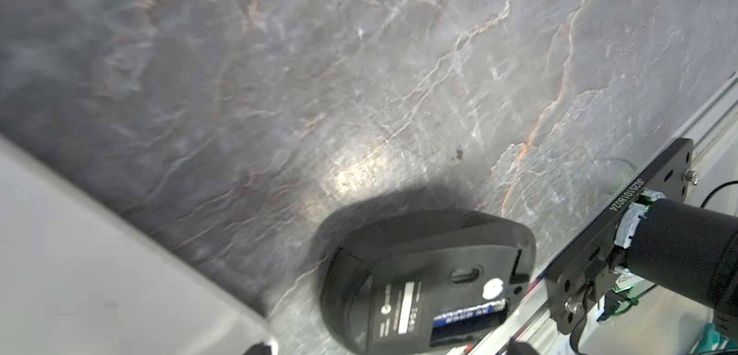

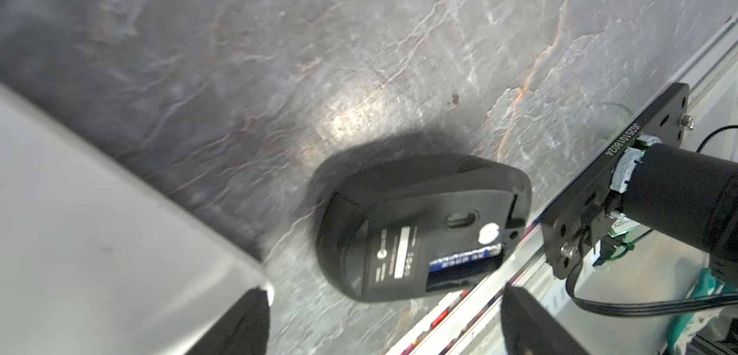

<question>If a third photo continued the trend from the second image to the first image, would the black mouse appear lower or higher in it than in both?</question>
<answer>Lower</answer>
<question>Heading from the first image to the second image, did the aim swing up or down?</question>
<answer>Down</answer>
